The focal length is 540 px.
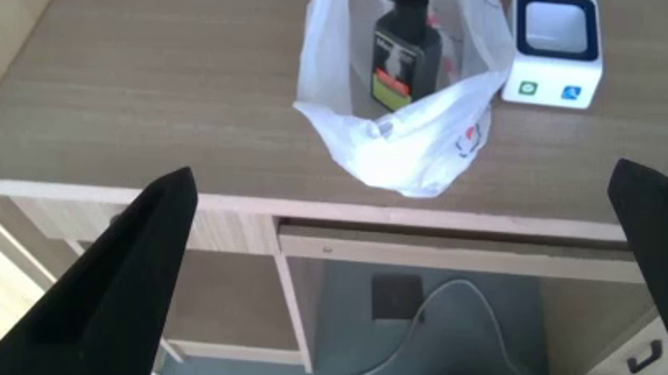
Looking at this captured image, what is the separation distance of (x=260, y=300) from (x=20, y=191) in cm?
59.8

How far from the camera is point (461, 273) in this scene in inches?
47.31

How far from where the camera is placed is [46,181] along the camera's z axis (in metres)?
0.526

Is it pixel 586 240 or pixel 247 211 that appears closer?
pixel 247 211

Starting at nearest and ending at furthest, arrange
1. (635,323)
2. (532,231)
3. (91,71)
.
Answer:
(532,231) → (91,71) → (635,323)

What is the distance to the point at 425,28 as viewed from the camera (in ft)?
1.616

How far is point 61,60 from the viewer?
2.046ft

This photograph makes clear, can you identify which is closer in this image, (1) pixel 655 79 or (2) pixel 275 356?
(1) pixel 655 79

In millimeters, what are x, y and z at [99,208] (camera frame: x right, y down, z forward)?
(-240, 22, 570)

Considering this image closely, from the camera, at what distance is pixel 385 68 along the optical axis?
1.741 feet

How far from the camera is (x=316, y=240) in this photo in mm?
601

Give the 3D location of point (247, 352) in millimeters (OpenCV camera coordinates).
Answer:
(-167, 319, 1054)

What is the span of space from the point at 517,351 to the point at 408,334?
0.221 meters

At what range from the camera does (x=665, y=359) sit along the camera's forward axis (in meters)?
0.820

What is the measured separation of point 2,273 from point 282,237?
1.207 ft

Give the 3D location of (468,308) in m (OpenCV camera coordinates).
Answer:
(0.283, 0.258, 1.156)

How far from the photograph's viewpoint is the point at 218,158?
0.538 metres

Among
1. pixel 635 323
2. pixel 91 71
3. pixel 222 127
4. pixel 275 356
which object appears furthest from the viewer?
pixel 275 356

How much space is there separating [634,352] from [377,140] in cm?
61.9

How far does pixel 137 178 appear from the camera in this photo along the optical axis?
525 millimetres

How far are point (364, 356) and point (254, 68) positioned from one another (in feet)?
2.279

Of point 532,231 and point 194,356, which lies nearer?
point 532,231

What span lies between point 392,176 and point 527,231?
16.0 centimetres
